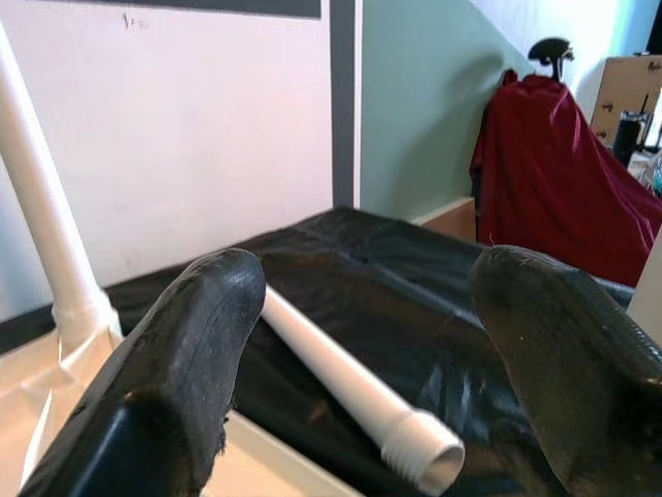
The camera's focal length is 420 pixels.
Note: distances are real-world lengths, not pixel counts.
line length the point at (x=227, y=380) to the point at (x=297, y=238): 72.5 centimetres
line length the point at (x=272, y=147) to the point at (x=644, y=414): 83.7 centimetres
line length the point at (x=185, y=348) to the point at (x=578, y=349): 6.2 centimetres
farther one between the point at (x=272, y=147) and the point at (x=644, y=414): the point at (x=272, y=147)
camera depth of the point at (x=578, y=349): 6.6 centimetres
